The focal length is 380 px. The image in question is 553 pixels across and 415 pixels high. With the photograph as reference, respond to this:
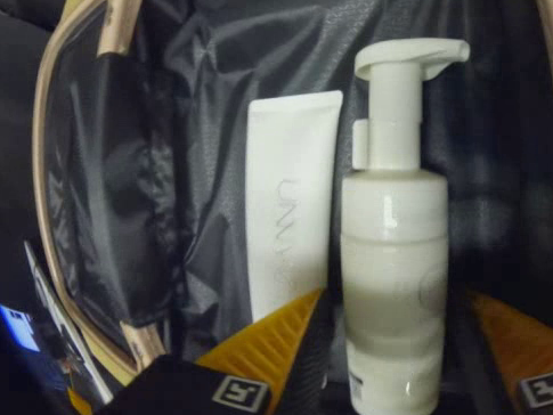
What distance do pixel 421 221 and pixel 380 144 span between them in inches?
1.22

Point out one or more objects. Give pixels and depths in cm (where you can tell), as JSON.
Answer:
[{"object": "white pump bottle", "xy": [393, 263], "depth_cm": 11.2}, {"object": "white tube", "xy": [287, 205]}]

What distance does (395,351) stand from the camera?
11.8 cm

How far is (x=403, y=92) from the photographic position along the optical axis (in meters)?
0.110

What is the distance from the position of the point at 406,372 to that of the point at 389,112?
104 mm

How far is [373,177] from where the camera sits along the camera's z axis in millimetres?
114

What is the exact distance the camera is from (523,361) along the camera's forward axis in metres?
0.076

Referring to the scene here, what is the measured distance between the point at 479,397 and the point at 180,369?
3.07 inches

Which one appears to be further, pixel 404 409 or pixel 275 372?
pixel 404 409

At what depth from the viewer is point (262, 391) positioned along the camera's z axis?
0.082m

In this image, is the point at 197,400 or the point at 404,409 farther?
the point at 404,409

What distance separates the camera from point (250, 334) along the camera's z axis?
115 mm

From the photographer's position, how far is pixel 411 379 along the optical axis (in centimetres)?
11.9

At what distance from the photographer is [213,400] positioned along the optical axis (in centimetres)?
7.8

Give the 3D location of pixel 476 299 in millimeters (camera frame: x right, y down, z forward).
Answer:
(66, 38, 113)

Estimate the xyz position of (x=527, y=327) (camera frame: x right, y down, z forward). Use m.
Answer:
(0.072, 0.045, 0.090)

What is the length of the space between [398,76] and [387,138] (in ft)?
0.077
